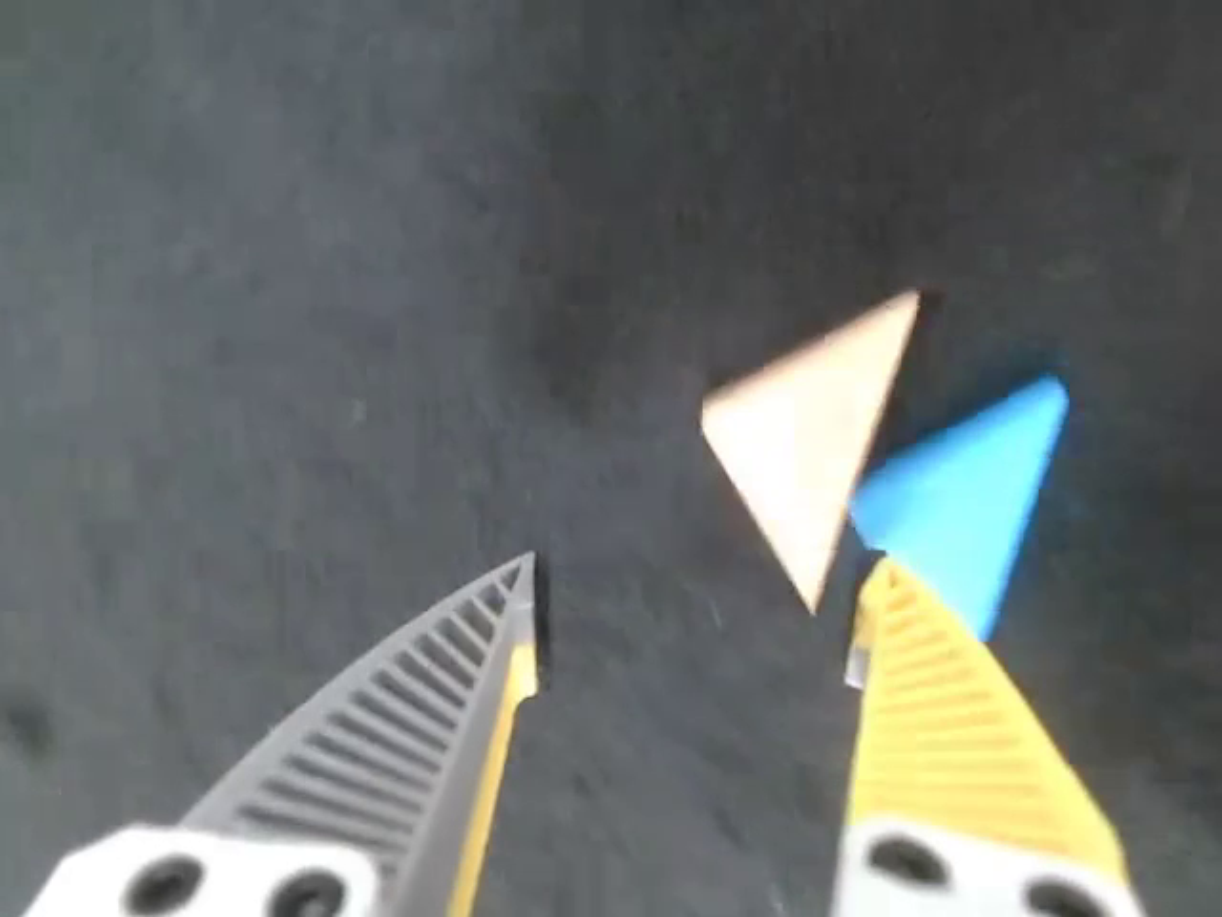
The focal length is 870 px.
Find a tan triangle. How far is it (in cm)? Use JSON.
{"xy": [810, 432], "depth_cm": 13.4}
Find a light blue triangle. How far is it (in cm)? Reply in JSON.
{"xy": [965, 491], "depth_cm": 13.0}
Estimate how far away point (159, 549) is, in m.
0.167
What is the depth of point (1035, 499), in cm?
13.1
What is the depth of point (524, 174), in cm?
13.2
